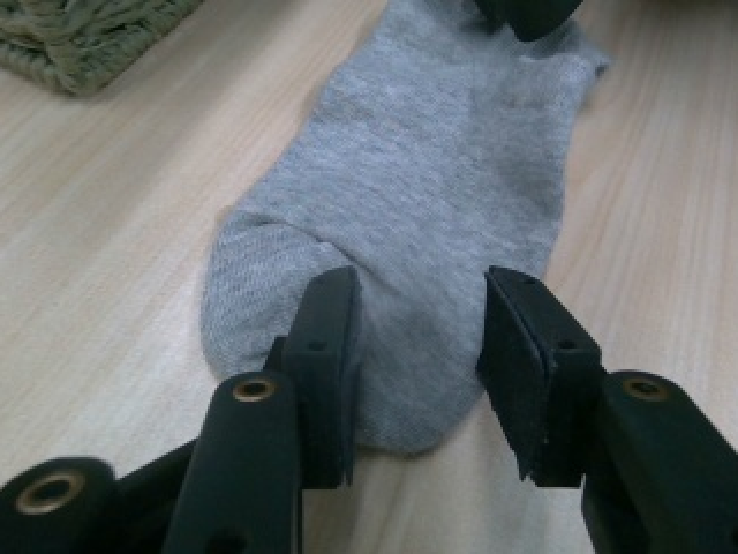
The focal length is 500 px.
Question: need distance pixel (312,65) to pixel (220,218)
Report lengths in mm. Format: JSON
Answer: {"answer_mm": 62}

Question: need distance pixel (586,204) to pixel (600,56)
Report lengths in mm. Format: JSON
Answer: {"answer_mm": 64}

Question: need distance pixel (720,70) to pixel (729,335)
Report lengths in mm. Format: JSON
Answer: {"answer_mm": 119}

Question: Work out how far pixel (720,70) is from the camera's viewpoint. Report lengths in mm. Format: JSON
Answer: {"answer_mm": 191}

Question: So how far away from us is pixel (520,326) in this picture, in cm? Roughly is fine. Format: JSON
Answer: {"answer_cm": 8}

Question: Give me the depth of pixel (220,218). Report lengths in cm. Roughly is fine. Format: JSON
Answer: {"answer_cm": 12}

